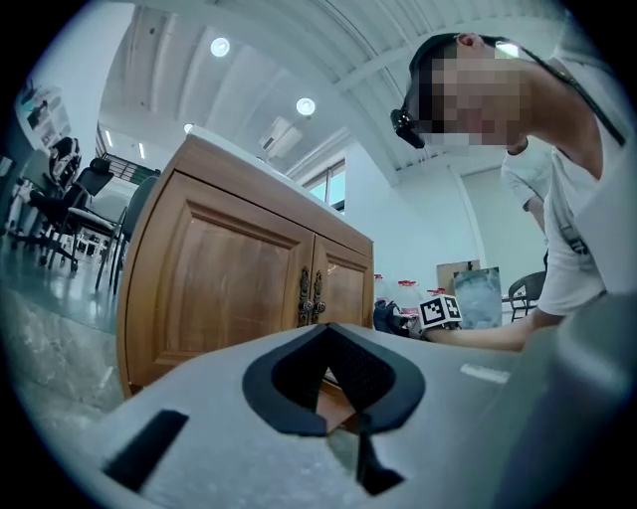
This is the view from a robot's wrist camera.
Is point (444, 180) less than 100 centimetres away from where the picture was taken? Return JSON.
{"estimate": false}
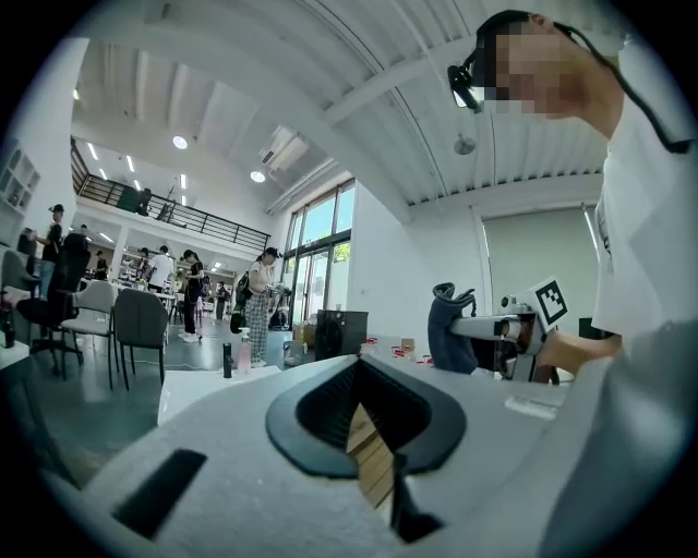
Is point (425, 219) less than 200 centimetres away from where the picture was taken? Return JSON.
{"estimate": false}
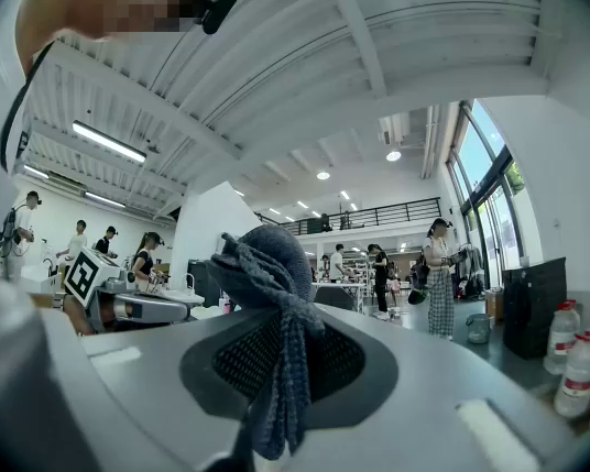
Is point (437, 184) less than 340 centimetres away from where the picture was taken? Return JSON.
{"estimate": false}
